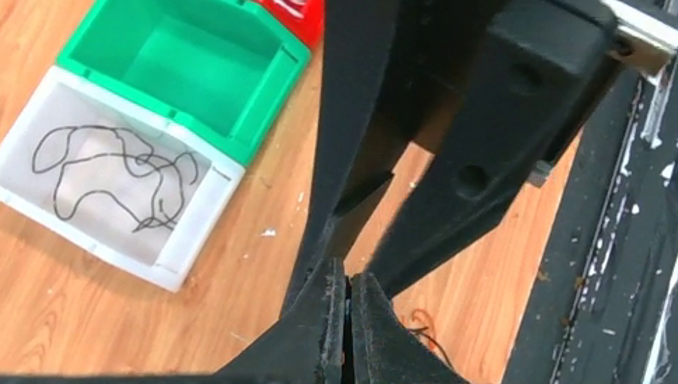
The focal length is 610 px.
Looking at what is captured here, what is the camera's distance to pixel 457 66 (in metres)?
0.153

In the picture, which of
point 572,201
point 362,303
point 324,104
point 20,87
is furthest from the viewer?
point 20,87

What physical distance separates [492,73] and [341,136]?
4.6cm

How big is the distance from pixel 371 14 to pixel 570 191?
428 millimetres

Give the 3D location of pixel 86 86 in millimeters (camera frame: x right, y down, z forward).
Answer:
(-211, -88, 510)

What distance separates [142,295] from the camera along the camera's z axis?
21.03 inches

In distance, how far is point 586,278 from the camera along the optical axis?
0.491 metres

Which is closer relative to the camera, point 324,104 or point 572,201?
point 324,104

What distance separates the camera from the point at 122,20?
0.558 metres

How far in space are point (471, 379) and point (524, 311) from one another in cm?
7.1

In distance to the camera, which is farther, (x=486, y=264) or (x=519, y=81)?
(x=486, y=264)

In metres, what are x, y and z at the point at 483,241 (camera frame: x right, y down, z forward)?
(0.123, 0.042, 0.508)

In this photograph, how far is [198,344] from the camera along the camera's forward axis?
51.6 centimetres

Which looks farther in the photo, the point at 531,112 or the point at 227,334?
the point at 227,334

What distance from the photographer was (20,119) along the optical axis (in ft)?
1.676

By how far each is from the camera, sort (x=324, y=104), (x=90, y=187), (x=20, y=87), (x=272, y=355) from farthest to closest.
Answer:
(x=20, y=87), (x=90, y=187), (x=324, y=104), (x=272, y=355)

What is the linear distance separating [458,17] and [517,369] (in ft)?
1.329

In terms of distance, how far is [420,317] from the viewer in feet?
1.632

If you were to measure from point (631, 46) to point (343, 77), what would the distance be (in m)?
0.065

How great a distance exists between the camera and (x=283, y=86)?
536 mm

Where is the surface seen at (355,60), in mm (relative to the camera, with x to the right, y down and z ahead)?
(4, -31, 146)

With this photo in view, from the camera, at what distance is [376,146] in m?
0.167

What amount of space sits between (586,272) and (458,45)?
1.317 ft
